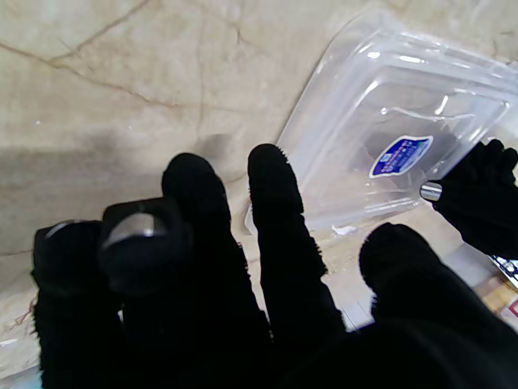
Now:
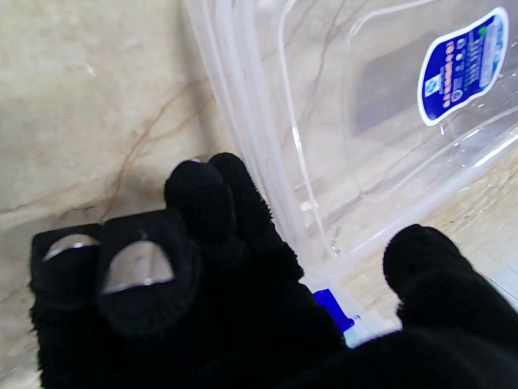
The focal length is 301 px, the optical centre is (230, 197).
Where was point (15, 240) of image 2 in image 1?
[6, 270]
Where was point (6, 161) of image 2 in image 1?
[26, 226]
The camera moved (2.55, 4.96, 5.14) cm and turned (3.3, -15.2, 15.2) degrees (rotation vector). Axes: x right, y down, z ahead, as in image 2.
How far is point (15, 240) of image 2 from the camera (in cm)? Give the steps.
In image 1: (6, 270)
Lens distortion: small
With the camera's turn undone = (6, 270) rotated by (-3.3, 15.2, -15.2) degrees = (133, 318)
Parallax in x = 133 - 15 = 118 px
Pixels from centre = 133 - 230 = -97 px
Depth = (focal length * move right - pixels from centre * move ahead) / parallax = (301 * 2.55 - (-97) * 5.14) / 118 = (767.55 - (-498.58)) / 118 = 1266.13 / 118 = 10.7 cm
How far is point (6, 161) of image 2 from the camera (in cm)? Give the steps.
In image 1: (26, 226)
Lens distortion: small
With the camera's turn undone = (26, 226) rotated by (-3.3, 15.2, -15.2) degrees = (139, 276)
Parallax in x = 139 - 6 = 133 px
Pixels from centre = 139 - 230 = -91 px
Depth = (focal length * move right - pixels from centre * move ahead) / parallax = (301 * 2.55 - (-91) * 5.14) / 133 = (767.55 - (-467.74)) / 133 = 1235.29 / 133 = 9.3 cm
